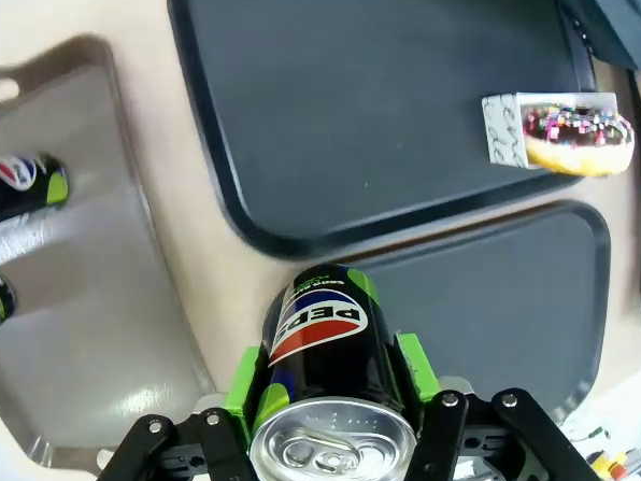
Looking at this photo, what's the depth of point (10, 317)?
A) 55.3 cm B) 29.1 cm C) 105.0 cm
B
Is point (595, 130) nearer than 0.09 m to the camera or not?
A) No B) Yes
A
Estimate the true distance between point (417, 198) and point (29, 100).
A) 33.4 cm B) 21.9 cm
A
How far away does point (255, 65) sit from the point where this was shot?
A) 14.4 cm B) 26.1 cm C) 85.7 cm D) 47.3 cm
B
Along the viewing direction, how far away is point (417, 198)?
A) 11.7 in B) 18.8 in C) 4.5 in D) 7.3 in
A
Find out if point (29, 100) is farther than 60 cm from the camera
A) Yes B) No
B
